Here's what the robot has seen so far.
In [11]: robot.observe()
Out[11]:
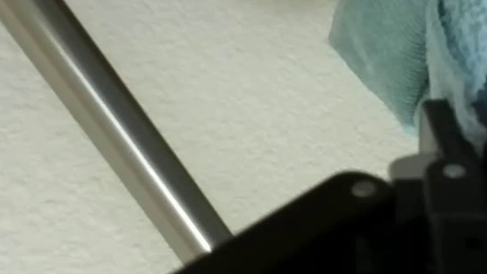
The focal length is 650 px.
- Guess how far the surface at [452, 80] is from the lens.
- Around 16 cm.
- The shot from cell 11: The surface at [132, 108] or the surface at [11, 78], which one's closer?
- The surface at [132, 108].
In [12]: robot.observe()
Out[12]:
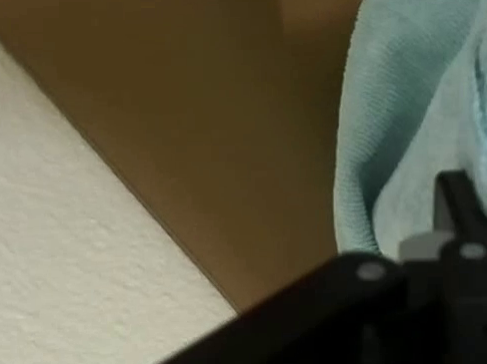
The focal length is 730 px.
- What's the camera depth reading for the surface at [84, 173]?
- Around 42 cm.
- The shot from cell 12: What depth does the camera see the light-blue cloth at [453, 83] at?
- Around 17 cm.
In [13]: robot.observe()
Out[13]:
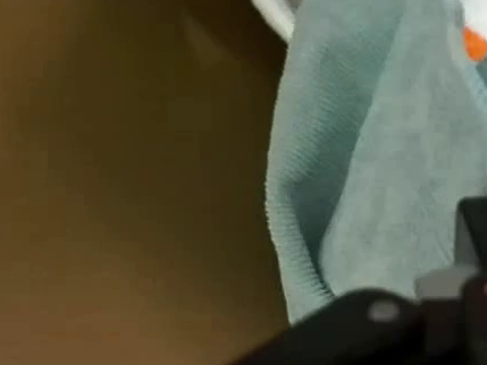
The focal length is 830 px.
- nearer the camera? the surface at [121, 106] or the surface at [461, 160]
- The surface at [461, 160].
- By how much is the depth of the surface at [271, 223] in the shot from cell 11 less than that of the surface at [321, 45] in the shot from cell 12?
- 24 cm.
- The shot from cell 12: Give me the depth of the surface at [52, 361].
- Around 34 cm.
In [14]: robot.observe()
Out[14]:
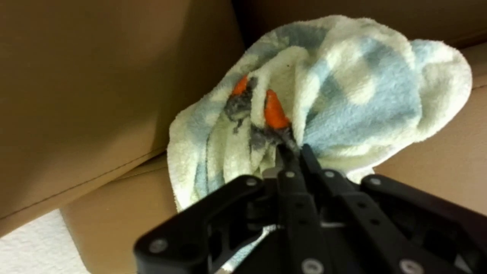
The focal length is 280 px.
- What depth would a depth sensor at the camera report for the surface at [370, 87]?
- Around 15 cm.
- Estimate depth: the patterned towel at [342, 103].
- Around 16 cm.
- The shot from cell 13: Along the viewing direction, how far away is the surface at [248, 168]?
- Around 35 cm.
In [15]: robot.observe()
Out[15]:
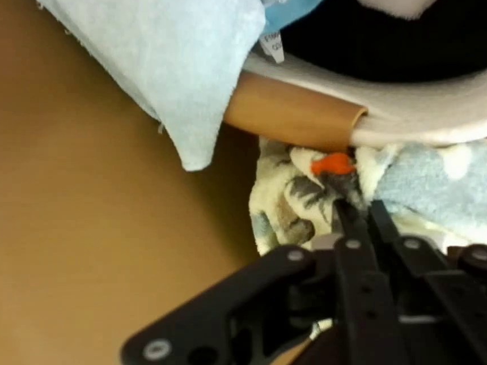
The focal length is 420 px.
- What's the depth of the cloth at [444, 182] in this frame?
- Around 16 cm.
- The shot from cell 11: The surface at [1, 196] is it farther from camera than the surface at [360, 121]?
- No.
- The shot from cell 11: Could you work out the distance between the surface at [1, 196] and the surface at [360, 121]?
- Around 21 cm.
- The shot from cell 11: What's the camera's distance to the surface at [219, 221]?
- Around 23 cm.
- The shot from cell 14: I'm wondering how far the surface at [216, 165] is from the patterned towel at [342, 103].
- Around 8 cm.
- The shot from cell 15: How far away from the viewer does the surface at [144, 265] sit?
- Around 29 cm.
